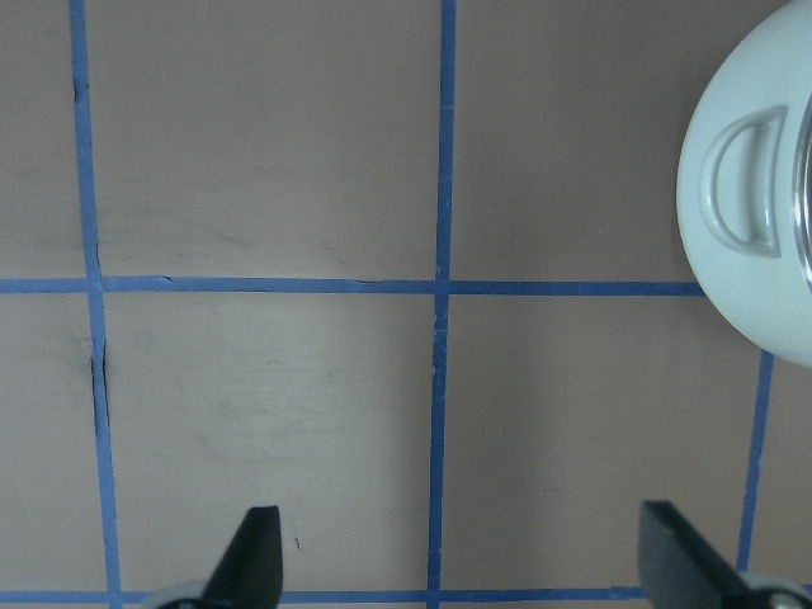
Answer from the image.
Along the approach vector, what's the offset from the TCP to the pot at 745,161?
1. 0.10 m
2. 0.16 m
3. 0.06 m
2

How big a vertical shift, in the tool frame, aims the gripper at the pot at 745,161?
1. down: 0.12 m
2. up: 0.12 m
2

How far is the pot at 745,161 laterally from where the fingertips are?
1. left: 0.16 m
2. right: 0.16 m
2

